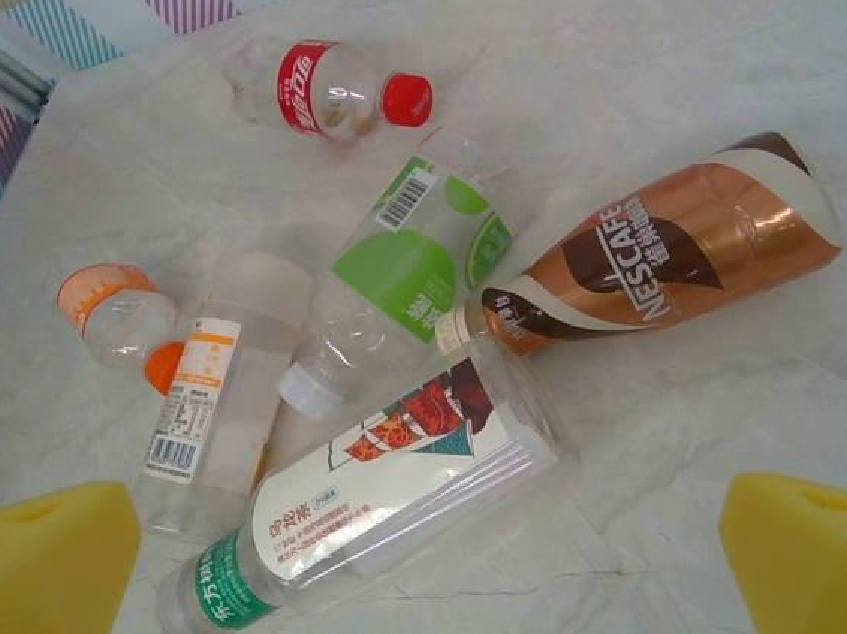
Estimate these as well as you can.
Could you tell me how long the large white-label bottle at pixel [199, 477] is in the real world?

Around 14.8 centimetres.

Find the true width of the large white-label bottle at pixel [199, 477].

Around 5.6 centimetres.

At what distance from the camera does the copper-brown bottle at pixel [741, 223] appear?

Around 21.1 centimetres.

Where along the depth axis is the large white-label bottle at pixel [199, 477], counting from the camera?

Around 28.4 centimetres.

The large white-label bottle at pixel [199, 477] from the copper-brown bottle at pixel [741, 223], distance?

Around 26.1 centimetres.

